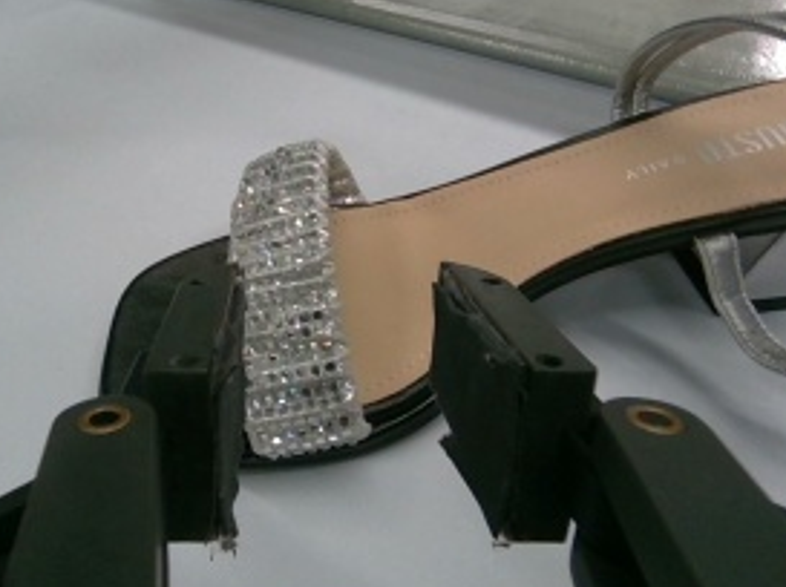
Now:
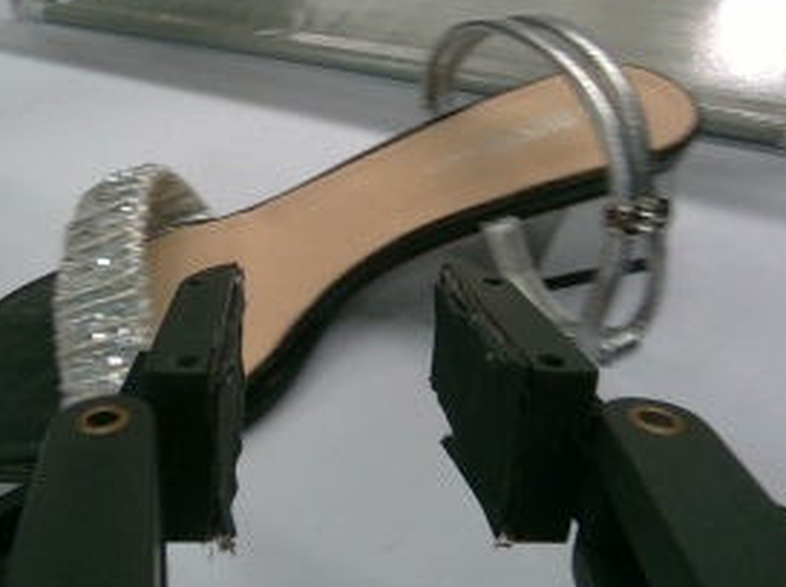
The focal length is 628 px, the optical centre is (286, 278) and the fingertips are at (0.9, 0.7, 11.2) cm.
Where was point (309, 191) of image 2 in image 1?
[480, 184]
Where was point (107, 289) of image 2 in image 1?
[294, 273]
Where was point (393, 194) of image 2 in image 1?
[586, 196]
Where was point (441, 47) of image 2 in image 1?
[658, 44]
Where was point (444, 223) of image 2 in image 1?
[651, 234]
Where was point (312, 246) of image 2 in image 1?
[488, 244]
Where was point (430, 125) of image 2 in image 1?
[625, 125]
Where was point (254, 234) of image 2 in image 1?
[415, 225]
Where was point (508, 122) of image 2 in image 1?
[723, 130]
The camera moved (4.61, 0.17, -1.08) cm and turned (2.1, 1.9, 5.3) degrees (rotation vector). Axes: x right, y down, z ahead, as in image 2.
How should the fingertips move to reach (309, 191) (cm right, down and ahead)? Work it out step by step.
Same point in image 1: (480, 184)
Lens distortion: small
Without the rotation = (480, 184) rotated by (-2.1, -1.9, -5.3) degrees = (448, 192)
Shift in x = 448 - 309 = 139 px
Pixels from centre = 448 - 286 = 162 px
Depth = (focal length * move right - pixels from centre * move ahead) / shift = (628 * 4.61 - 162 * (-1.08)) / 139 = (2895.08 - (-174.96)) / 139 = 3070.04 / 139 = 22.1 cm
Right of the camera = (x - centre x) * depth / focal length = (309 - 286) * 22.1 / 628 = 0.8 cm
Down from the camera = (y - centre y) * depth / focal length = (191 - 278) * 22.1 / 628 = -3.1 cm
From the fingertips = (right, down, depth) - fingertips = (0.8, -3.1, 22.1) - (0.9, 0.7, 11.2) = (-0.1, -3.8, 10.9) cm
Between the fingers? no
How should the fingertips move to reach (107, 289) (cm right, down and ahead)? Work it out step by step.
Same point in image 1: (294, 273)
Lens distortion: small
Without the rotation = (294, 273) rotated by (-2.1, -1.9, -5.3) degrees = (274, 296)
Shift in x = 274 - 107 = 167 px
Pixels from centre = 274 - 286 = -12 px
Depth = (focal length * move right - pixels from centre * move ahead) / shift = (628 * 4.61 - (-12) * (-1.08)) / 167 = (2895.08 - 12.96) / 167 = 2882.12 / 167 = 17.3 cm
Right of the camera = (x - centre x) * depth / focal length = (107 - 286) * 17.3 / 628 = -4.9 cm
Down from the camera = (y - centre y) * depth / focal length = (289 - 278) * 17.3 / 628 = 0.3 cm
From the fingertips = (right, down, depth) - fingertips = (-4.9, 0.3, 17.3) - (0.9, 0.7, 11.2) = (-5.8, -0.4, 6.1) cm
Between the fingers? no
